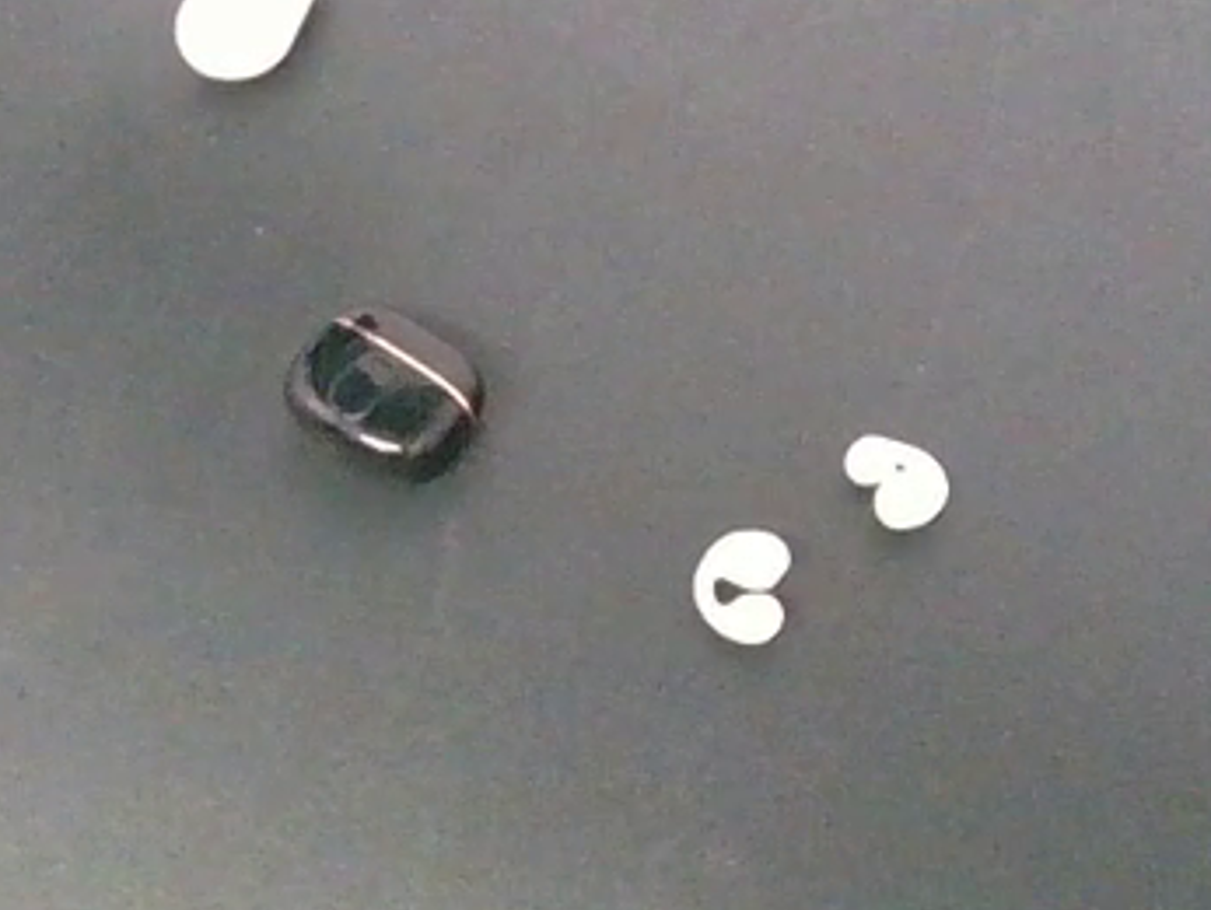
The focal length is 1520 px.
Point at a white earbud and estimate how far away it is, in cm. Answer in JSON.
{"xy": [743, 565], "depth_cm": 39.4}
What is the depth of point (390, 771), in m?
0.38
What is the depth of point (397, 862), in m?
0.37
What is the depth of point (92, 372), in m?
0.46
